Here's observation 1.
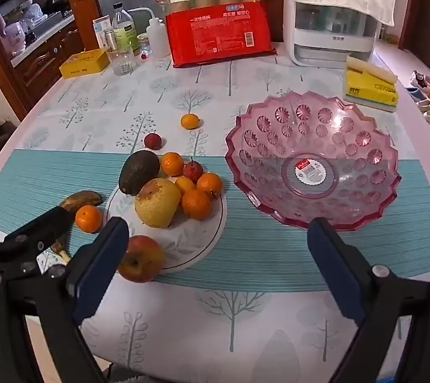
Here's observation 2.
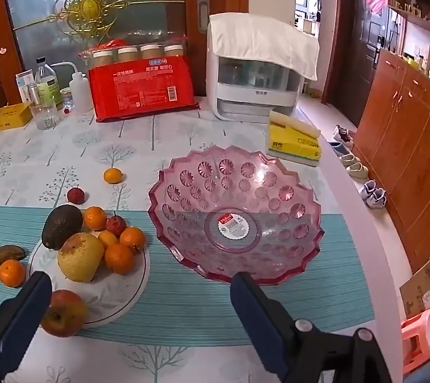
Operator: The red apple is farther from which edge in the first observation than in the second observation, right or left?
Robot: Left
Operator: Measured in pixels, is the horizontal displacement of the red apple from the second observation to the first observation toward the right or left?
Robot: Right
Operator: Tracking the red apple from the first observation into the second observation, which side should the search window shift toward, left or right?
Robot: Left
